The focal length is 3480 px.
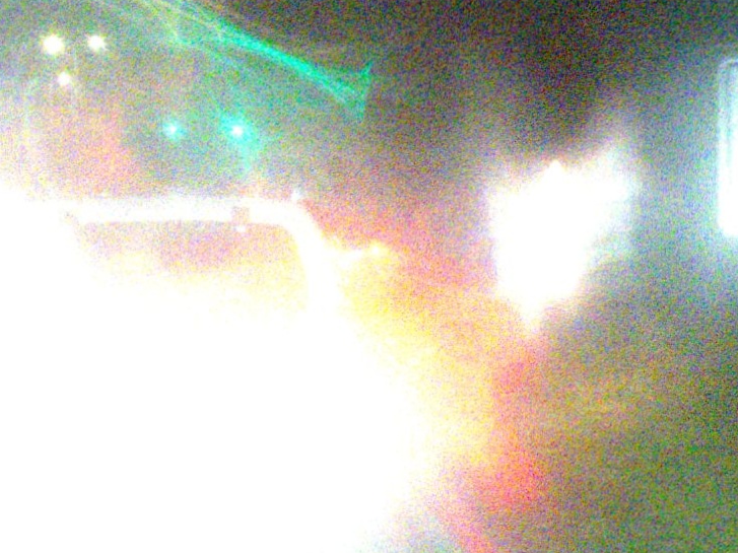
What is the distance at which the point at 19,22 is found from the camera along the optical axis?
1375cm

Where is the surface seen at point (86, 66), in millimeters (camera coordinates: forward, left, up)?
(13798, 1123, 830)

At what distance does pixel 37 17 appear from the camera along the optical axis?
45.0 feet

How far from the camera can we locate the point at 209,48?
13.8m

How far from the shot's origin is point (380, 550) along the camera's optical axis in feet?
45.2

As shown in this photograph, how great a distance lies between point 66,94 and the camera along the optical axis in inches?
544

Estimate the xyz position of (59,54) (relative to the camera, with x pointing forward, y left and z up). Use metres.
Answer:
(13.76, 1.23, 0.88)

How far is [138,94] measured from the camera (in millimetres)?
13804

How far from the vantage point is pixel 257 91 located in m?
13.9

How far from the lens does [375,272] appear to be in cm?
1390

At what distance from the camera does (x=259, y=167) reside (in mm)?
13849
